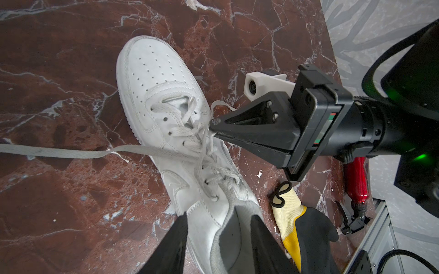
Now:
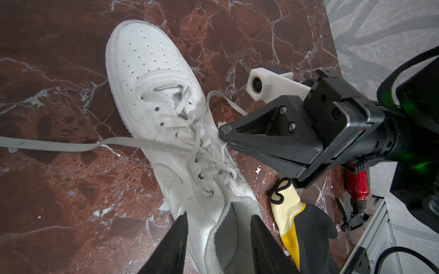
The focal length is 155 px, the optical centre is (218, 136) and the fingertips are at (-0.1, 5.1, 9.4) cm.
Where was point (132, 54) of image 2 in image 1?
[142, 68]
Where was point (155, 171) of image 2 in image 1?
[163, 176]
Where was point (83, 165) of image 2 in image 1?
[95, 171]
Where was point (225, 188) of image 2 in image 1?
[229, 193]
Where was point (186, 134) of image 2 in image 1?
[192, 142]
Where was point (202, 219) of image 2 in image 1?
[207, 222]
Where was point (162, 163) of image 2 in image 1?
[170, 169]
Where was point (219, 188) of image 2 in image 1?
[223, 193]
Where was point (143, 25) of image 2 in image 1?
[151, 40]
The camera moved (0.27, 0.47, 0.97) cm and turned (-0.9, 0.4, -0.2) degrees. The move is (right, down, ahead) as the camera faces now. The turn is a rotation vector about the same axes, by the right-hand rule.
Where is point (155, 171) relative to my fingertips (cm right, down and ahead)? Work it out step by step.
In image 1: (163, 176)
Lens distortion: small
With the camera's turn undone = (163, 176) rotated by (0.9, -0.4, 0.2) degrees = (162, 173)
Parallax in x = 162 - 155 = 7 px, too small to triangulate
Estimated depth ≈ 13.6 cm
Right of the camera ≈ -5.6 cm
Down from the camera ≈ 2.9 cm
From the fingertips = (right, down, depth) - fingertips = (-5.6, 2.9, 13.6) - (-0.1, 5.1, 9.4) = (-5.5, -2.2, 4.2) cm
Between the fingers? no
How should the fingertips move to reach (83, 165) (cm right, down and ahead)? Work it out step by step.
In image 1: (95, 171)
Lens distortion: small, but non-square pixels can throw off triangulation
Estimated depth ≈ 16.0 cm
Right of the camera = (x - centre x) * depth / focal length = (83 - 218) * 16.0 / 155 = -13.9 cm
Down from the camera = (y - centre y) * depth / focal length = (165 - 136) * 16.0 / 155 = 3.0 cm
From the fingertips = (right, down, depth) - fingertips = (-13.9, 3.0, 16.0) - (-0.1, 5.1, 9.4) = (-13.8, -2.1, 6.6) cm
Between the fingers? no
